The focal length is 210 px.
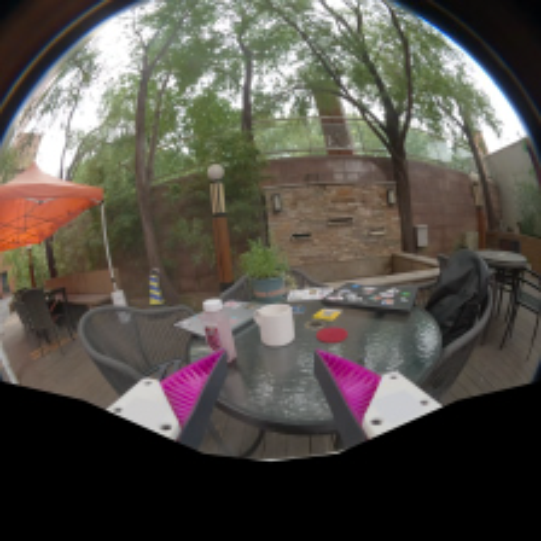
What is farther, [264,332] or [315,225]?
[315,225]

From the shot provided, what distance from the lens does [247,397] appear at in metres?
0.360

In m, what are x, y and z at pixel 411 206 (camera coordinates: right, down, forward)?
(2.651, -1.191, 3.216)

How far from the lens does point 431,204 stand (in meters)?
3.227

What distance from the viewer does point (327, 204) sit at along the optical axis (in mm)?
3372

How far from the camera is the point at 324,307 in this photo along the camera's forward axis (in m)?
0.779

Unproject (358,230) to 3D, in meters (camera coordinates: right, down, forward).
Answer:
(1.520, -0.678, 3.442)

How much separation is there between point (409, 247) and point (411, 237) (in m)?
0.192

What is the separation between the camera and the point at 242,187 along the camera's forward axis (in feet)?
9.789

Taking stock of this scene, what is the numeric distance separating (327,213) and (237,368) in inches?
130.97

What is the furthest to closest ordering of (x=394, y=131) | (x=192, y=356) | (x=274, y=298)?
1. (x=394, y=131)
2. (x=274, y=298)
3. (x=192, y=356)

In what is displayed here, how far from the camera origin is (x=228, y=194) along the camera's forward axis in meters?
2.986

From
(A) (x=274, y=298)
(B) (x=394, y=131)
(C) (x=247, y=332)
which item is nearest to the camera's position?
(C) (x=247, y=332)

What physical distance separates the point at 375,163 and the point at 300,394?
4126mm

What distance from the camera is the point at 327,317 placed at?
68.7 cm

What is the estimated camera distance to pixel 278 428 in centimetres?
28.9

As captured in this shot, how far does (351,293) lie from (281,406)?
0.606 m

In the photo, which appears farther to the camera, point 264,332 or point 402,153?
point 402,153

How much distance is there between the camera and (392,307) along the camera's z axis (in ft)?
2.016

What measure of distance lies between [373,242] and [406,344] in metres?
3.448

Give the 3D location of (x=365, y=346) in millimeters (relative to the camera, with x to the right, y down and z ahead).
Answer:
(239, 196, 473)

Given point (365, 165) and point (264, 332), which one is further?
point (365, 165)

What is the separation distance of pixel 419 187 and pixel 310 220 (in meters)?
2.437
